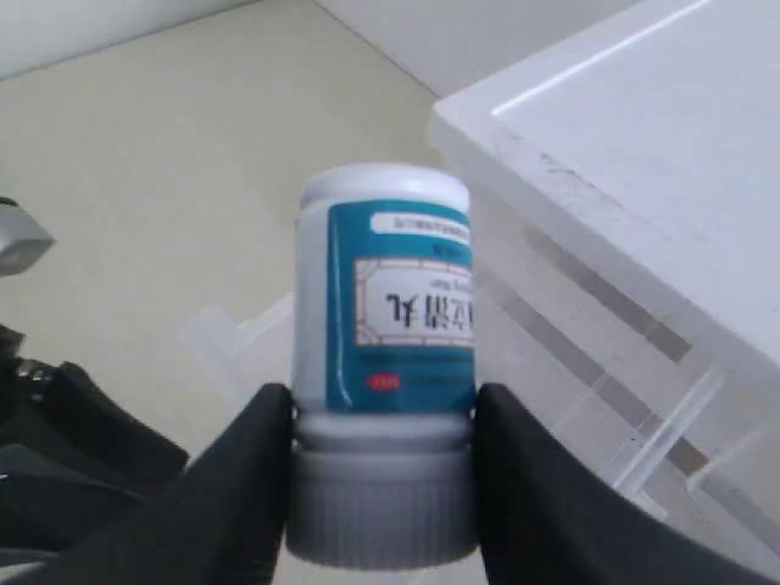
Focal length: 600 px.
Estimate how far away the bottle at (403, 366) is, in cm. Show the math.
Physical size ~ 3.2 cm
Edge pixels: (294, 366), (473, 366)
Size in pixels = 473 - 294 = 179 px
Distance from the camera = focal length * physical size / size in pixels = 600 * 3.2 / 179 = 10.7 cm
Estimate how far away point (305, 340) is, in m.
0.10
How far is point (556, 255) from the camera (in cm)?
26.9
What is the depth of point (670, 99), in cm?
27.4
